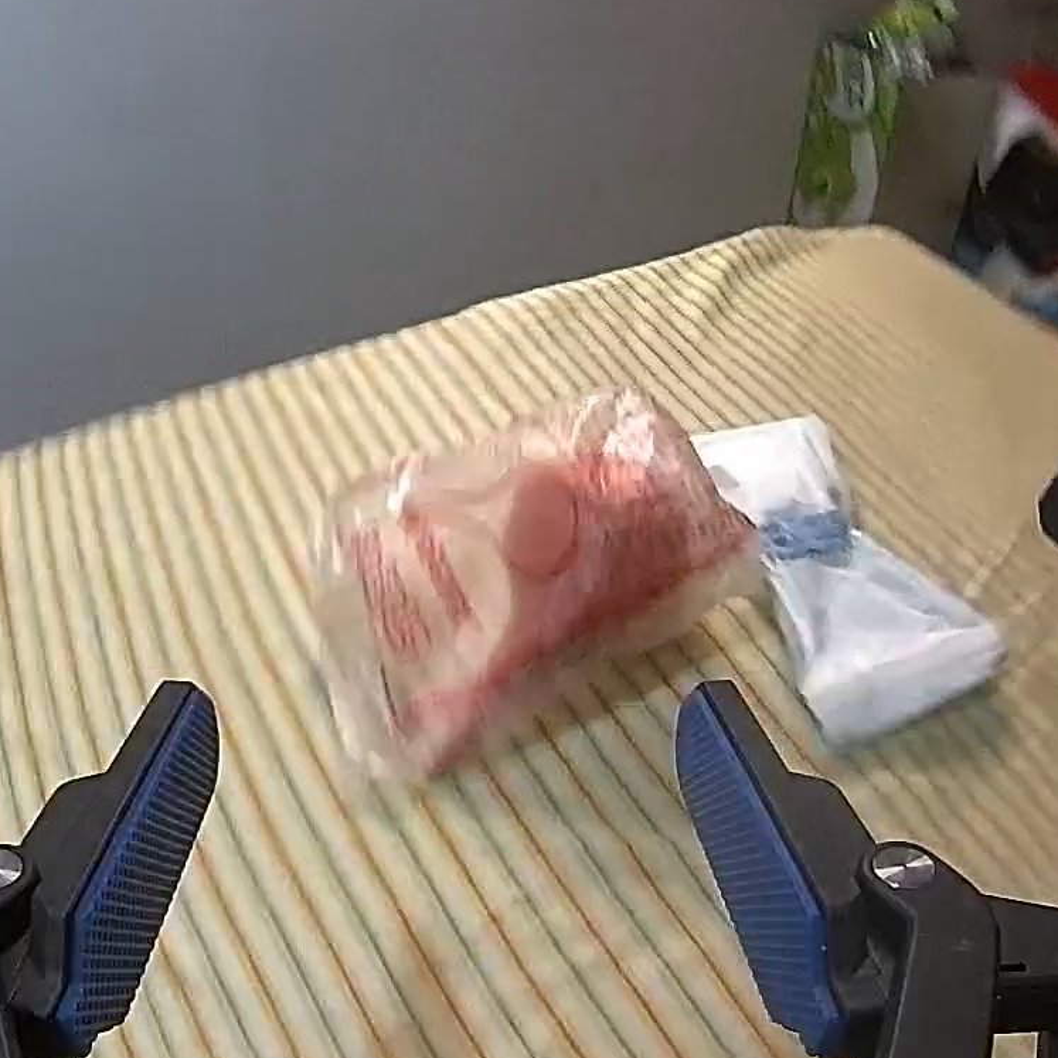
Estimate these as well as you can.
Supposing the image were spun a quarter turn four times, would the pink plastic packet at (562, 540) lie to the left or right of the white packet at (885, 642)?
Left
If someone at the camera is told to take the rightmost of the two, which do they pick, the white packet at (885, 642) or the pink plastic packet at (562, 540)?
The white packet
